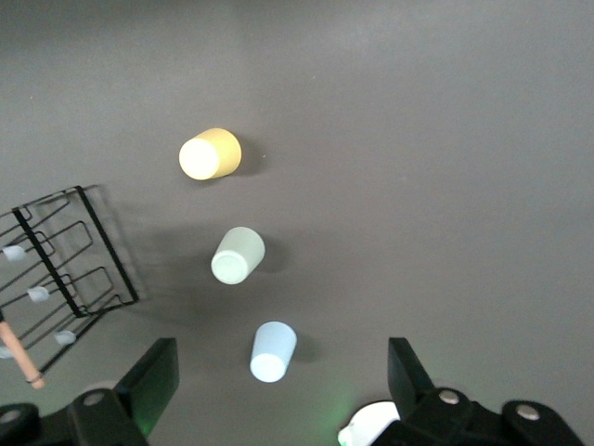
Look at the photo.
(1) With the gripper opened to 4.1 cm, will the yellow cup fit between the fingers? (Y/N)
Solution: N
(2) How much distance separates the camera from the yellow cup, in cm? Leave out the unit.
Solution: 49.1
